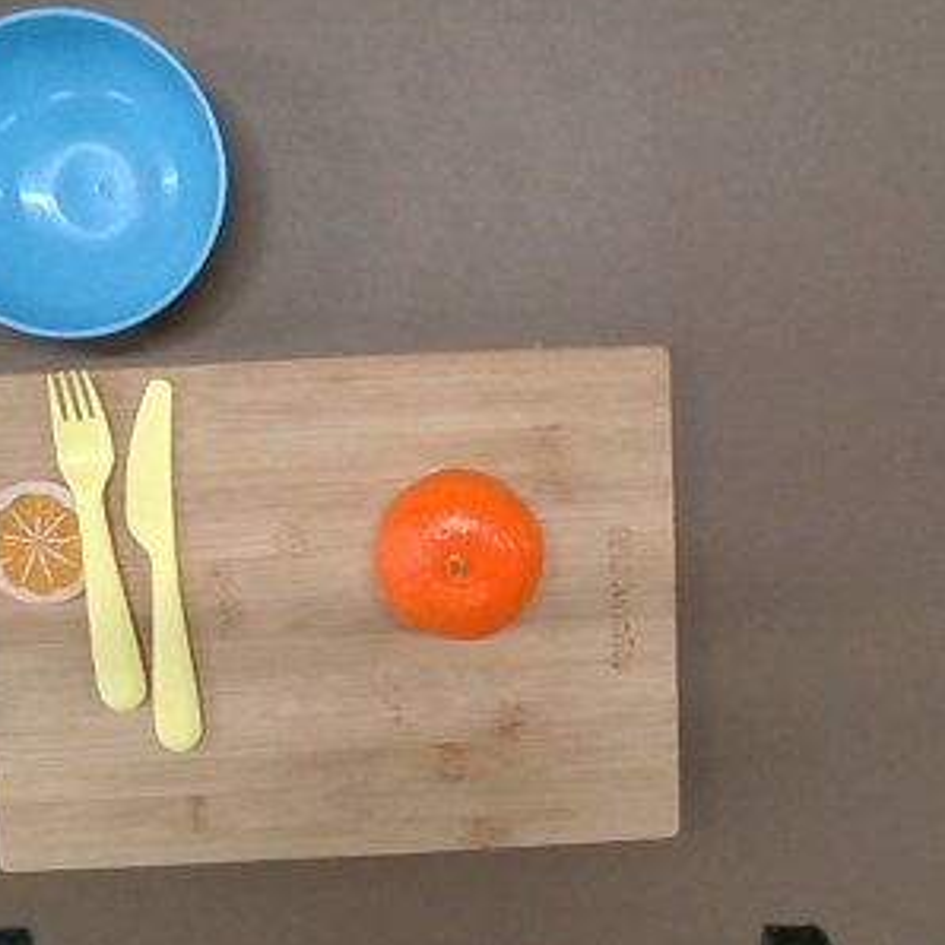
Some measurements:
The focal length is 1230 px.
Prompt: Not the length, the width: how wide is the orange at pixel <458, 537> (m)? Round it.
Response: approximately 0.07 m

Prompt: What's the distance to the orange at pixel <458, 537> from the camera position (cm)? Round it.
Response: approximately 52 cm

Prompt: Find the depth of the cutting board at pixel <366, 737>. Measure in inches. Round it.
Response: approximately 23 in

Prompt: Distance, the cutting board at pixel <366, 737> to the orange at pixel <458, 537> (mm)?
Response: approximately 127 mm

